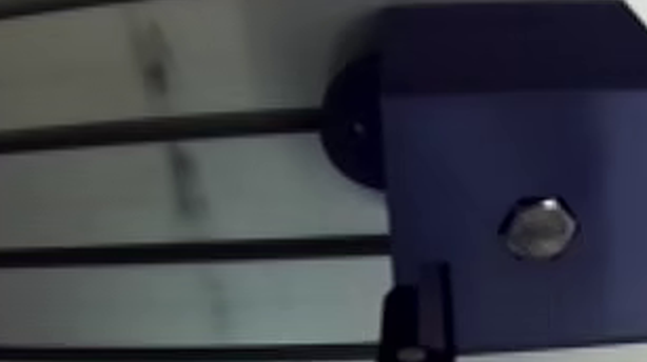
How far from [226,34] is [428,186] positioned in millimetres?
94

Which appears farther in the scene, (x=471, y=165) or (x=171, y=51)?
(x=171, y=51)

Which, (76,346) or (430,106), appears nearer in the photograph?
(430,106)

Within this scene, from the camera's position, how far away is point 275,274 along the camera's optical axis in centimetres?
29.6

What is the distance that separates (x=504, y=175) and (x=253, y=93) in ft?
0.330

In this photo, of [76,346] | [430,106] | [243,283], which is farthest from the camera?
[76,346]

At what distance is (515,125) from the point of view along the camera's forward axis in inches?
7.17

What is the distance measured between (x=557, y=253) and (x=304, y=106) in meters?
0.100

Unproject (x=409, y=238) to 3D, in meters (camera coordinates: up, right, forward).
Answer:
(-0.014, 0.021, 0.199)

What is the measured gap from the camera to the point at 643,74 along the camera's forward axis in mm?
182

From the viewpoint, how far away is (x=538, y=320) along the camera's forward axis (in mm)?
209

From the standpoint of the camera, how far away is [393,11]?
0.236m

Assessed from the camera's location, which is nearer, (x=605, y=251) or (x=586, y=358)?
(x=605, y=251)

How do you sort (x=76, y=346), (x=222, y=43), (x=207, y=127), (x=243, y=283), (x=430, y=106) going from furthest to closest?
(x=76, y=346) → (x=243, y=283) → (x=207, y=127) → (x=222, y=43) → (x=430, y=106)

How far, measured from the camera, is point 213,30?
250mm

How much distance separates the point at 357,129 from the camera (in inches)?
9.80

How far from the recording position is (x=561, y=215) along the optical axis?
0.628ft

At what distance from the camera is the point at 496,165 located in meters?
0.187

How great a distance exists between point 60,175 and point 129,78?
50 millimetres

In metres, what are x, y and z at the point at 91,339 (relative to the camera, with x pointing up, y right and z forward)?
(-0.065, -0.097, 0.321)

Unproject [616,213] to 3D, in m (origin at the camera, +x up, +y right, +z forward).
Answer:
(-0.008, 0.072, 0.190)

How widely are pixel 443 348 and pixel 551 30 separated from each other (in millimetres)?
111

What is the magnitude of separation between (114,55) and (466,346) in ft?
0.472
